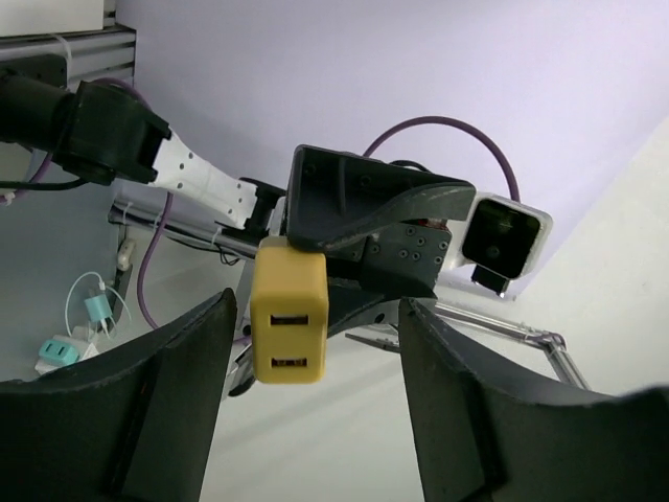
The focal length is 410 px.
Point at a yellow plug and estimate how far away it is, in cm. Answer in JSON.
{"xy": [289, 293], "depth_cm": 13.0}
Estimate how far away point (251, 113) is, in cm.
66.8
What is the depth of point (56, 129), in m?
0.36
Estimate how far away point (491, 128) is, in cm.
67.6
